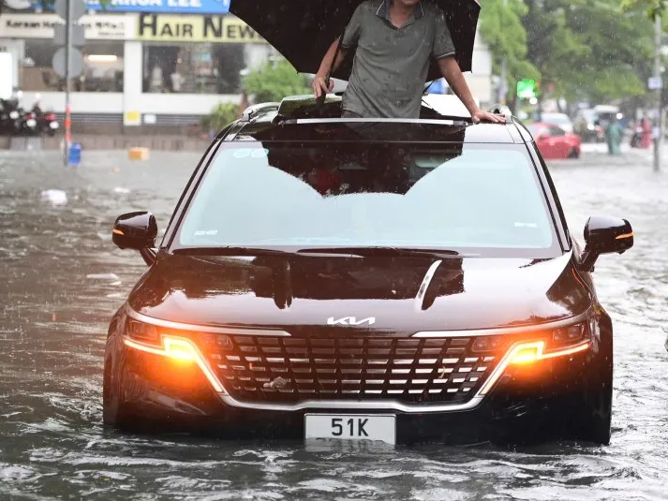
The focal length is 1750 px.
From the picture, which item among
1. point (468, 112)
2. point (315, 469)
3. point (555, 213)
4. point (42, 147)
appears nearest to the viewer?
point (315, 469)

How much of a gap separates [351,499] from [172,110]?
59.4 metres

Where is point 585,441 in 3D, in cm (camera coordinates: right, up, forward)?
(95, -72, 659)

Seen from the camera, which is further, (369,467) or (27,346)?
(27,346)

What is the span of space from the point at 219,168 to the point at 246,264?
0.90 metres

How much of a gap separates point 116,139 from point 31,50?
676 cm

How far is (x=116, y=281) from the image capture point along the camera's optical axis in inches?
563

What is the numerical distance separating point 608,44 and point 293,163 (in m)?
60.8

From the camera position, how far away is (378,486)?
235 inches

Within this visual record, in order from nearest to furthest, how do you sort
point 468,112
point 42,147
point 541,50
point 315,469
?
point 315,469, point 468,112, point 42,147, point 541,50

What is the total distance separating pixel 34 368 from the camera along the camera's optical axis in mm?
9458

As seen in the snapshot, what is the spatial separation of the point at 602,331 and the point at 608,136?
203 feet

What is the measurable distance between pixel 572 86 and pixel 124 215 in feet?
205

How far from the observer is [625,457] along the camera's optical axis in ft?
22.1

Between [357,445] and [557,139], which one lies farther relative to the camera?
[557,139]

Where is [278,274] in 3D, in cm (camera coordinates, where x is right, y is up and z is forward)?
(-21, -9, 672)

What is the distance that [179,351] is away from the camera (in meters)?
6.35

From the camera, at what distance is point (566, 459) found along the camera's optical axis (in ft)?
21.3

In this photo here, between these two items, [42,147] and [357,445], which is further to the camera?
[42,147]

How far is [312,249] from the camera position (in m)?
7.08

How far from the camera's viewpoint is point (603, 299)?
45.2ft

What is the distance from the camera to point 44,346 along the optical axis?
10.4 meters

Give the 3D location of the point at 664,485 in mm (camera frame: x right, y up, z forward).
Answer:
(1182, -841, 6226)
